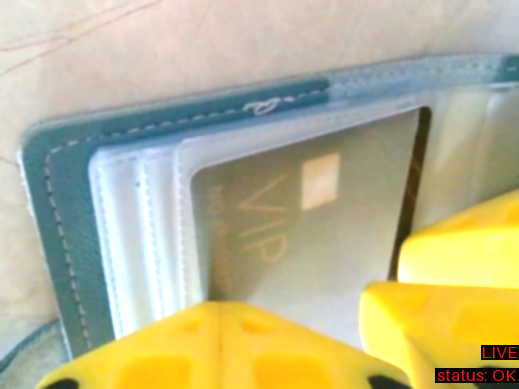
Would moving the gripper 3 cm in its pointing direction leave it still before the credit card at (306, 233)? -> Nope
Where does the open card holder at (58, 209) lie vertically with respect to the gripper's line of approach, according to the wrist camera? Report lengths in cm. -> Up 3.0 cm
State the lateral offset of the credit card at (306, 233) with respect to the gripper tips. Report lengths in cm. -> Right 1.8 cm
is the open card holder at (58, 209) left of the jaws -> Yep
